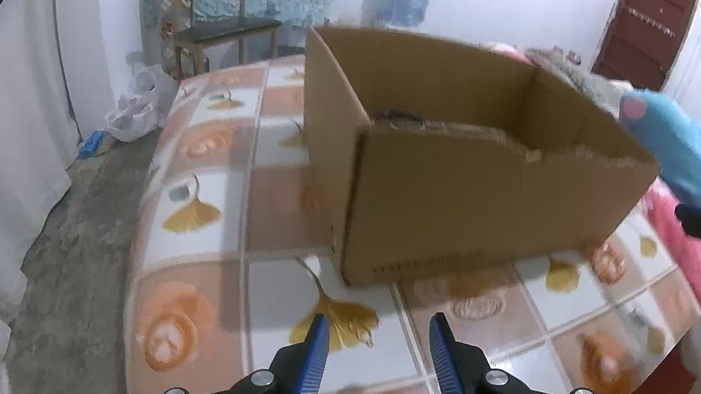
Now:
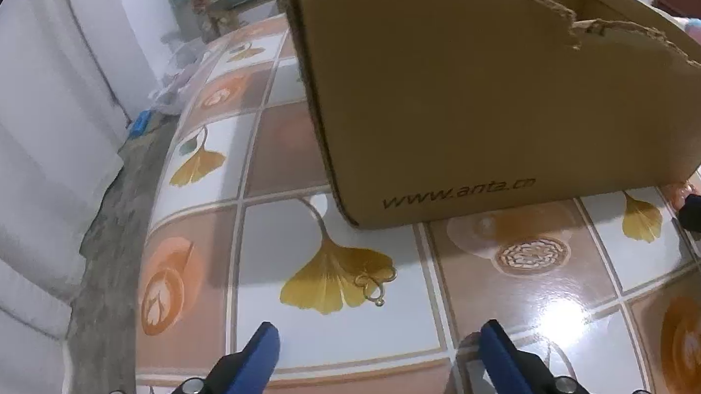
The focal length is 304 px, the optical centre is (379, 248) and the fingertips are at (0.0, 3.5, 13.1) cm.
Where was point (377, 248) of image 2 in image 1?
[364, 302]
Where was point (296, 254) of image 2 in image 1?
[298, 305]
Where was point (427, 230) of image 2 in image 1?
[399, 289]
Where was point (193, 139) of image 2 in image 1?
[184, 187]
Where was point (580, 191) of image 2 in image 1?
[515, 256]
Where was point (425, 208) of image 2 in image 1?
[399, 273]
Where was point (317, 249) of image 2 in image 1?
[316, 302]
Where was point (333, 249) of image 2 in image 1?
[329, 302]
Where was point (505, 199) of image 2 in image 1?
[457, 266]
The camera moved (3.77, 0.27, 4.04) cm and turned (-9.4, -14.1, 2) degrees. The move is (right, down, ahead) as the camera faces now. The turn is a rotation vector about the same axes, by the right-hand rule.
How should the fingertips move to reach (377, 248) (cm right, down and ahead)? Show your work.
Same point in image 1: (364, 302)
Lens distortion: small
With the camera's turn undone = (364, 302) rotated by (9.4, 14.1, -2) degrees = (440, 251)
Disparity in x = 440 − 377 = 63 px
Pixels from centre = 440 − 379 = 61 px
Depth = (focal length × move right − pixels from centre × move ahead) ÷ disparity = (304 × 3.77 − 61 × 4.04) ÷ 63 = (1146.08 − 246.44) ÷ 63 = 899.64 ÷ 63 = 14.3 cm
Right of the camera = (x − centre x) × depth ÷ focal length = (377 − 379) × 14.3 ÷ 304 = -0.1 cm
Down from the camera = (y − centre y) × depth ÷ focal length = (248 − 248) × 14.3 ÷ 304 = 0.0 cm
From the fingertips = (right, down, depth) − fingertips = (-0.1, 0.0, 14.3) − (0.0, 3.5, 13.1) = (-0.1, -3.5, 1.2) cm
Is that point where the fingertips would close? no
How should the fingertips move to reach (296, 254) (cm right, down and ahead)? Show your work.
Same point in image 1: (298, 305)
Lens distortion: small
With the camera's turn undone = (298, 305) rotated by (9.4, 14.1, -2) degrees = (377, 255)
Disparity in x = 377 − 296 = 81 px
Pixels from centre = 377 − 379 = -2 px
Depth = (focal length × move right − pixels from centre × move ahead) ÷ disparity = (304 × 3.77 − (-2) × 4.04) ÷ 81 = (1146.08 − (-8.08)) ÷ 81 = 1154.16 ÷ 81 = 14.2 cm
Right of the camera = (x − centre x) × depth ÷ focal length = (296 − 379) × 14.2 ÷ 304 = -3.9 cm
Down from the camera = (y − centre y) × depth ÷ focal length = (254 − 248) × 14.2 ÷ 304 = 0.3 cm
From the fingertips = (right, down, depth) − fingertips = (-3.9, 0.3, 14.2) − (0.0, 3.5, 13.1) = (-3.9, -3.2, 1.1) cm
Is that point where the fingertips would close? no
